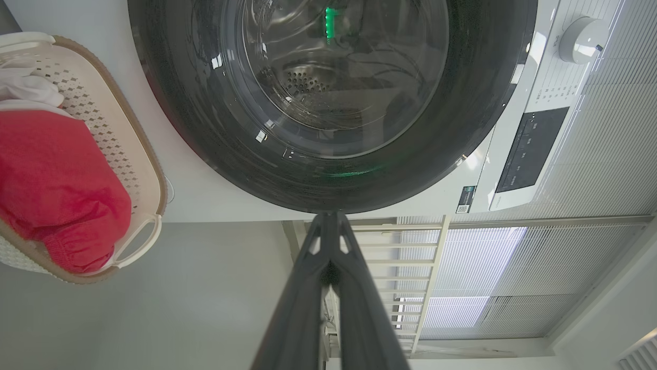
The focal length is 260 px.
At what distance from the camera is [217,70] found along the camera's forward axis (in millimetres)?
379

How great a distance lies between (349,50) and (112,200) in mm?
430

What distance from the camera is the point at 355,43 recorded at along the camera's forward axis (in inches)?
15.68

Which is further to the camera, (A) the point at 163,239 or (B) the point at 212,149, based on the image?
(A) the point at 163,239

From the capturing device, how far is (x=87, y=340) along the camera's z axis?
446 mm

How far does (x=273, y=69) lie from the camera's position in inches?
16.63

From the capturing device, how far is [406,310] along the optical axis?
253.7 cm

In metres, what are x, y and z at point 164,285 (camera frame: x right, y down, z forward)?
(-0.431, 0.266, 0.661)

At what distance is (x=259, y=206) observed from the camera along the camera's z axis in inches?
21.21

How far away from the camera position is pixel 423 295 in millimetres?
2380

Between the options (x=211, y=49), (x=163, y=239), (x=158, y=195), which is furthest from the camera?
(x=163, y=239)

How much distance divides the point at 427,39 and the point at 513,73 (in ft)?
0.40

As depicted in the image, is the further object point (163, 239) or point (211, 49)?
point (163, 239)

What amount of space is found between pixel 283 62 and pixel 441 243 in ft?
6.12

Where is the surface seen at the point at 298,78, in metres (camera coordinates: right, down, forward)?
(-0.049, -0.174, 0.430)

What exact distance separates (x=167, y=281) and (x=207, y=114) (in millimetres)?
522

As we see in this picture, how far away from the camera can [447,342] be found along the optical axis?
3015mm

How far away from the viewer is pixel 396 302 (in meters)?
2.46

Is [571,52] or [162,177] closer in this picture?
[571,52]

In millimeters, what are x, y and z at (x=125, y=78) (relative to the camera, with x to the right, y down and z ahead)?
(-313, -165, 397)

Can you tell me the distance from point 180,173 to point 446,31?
504mm

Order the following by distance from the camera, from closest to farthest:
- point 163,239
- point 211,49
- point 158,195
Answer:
point 211,49 → point 158,195 → point 163,239

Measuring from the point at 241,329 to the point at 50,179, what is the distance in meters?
0.98
